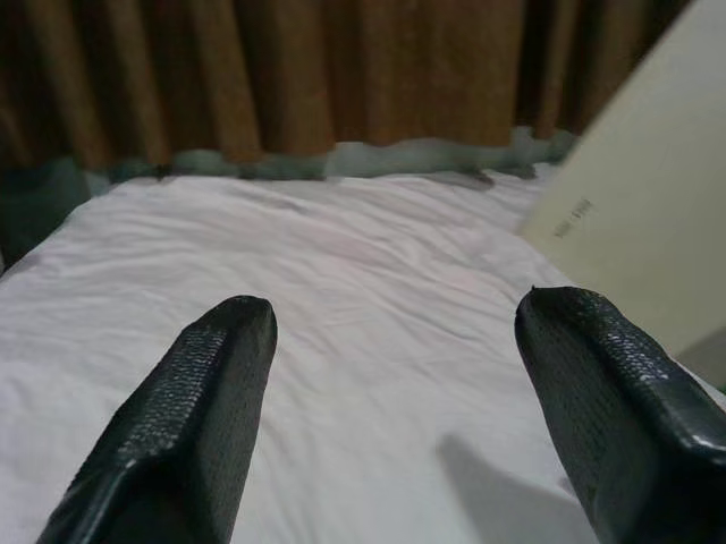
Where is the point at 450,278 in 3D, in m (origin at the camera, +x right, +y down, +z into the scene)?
(0.127, 0.010, 0.702)

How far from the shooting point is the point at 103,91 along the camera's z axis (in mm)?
889

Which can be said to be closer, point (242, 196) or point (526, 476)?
point (526, 476)

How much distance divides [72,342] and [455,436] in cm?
46.5

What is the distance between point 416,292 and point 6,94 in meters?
0.864

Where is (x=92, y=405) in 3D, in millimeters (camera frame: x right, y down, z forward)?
(-283, 137, 468)

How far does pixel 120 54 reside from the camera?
2.718ft

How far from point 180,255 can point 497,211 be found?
587mm

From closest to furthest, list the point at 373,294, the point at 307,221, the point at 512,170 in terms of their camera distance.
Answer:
the point at 373,294, the point at 307,221, the point at 512,170

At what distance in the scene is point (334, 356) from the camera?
54.4 centimetres

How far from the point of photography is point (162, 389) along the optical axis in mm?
65

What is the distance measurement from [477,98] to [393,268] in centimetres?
41.6

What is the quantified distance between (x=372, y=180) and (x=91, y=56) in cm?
59.5

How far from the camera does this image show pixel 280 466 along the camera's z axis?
1.350 feet

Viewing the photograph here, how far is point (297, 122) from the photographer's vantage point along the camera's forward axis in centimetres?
93.0

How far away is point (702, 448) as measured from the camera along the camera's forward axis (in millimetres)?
55

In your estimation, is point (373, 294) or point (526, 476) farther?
point (373, 294)

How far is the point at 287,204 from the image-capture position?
2.983ft

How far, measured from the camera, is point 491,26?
0.832 metres

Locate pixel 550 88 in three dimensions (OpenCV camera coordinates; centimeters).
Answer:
(37.2, -37.2, 92.6)

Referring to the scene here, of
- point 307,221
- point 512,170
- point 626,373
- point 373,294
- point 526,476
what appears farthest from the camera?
point 512,170

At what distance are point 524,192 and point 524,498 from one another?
720 mm

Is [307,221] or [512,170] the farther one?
[512,170]
